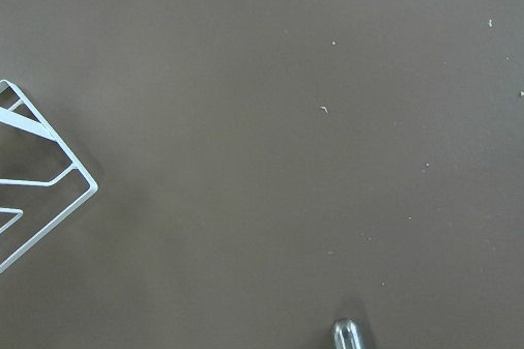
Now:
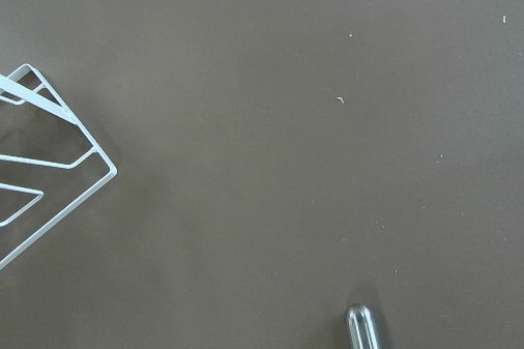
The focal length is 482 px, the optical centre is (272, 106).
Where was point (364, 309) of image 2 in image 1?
[350, 324]
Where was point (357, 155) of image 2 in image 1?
[342, 166]
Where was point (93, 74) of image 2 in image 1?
[72, 88]
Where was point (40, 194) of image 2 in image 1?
[20, 212]
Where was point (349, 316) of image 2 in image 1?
[335, 331]
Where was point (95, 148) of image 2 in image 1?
[75, 164]
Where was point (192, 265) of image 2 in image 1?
[175, 282]
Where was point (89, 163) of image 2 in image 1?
[69, 179]
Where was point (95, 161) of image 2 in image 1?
[76, 177]
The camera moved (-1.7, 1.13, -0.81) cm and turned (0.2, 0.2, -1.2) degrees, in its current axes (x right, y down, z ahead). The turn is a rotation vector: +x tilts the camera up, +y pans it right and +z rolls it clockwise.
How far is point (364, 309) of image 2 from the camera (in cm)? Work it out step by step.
In image 1: (350, 324)
Lens distortion: small
Without the rotation = (350, 324) rotated by (-0.2, -0.2, 1.2) degrees = (344, 327)
Shift in x = 344 - 364 = -20 px
Pixels from centre = 344 - 272 = 72 px
Depth = (focal length * move right - pixels from centre * move ahead) / shift = (482 * (-1.7) - 72 * (-0.81)) / (-20) = (-819.4 - (-58.32)) / (-20) = -761.08 / (-20) = 38.1 cm
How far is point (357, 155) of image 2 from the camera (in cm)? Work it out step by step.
In image 1: (342, 166)
Lens distortion: small
Without the rotation = (342, 166) rotated by (-0.2, -0.2, 1.2) degrees = (339, 169)
Shift in x = 339 - 357 = -18 px
Pixels from centre = 339 - 272 = 67 px
Depth = (focal length * move right - pixels from centre * move ahead) / shift = (482 * (-1.7) - 67 * (-0.81)) / (-18) = (-819.4 - (-54.27)) / (-18) = -765.13 / (-18) = 42.5 cm
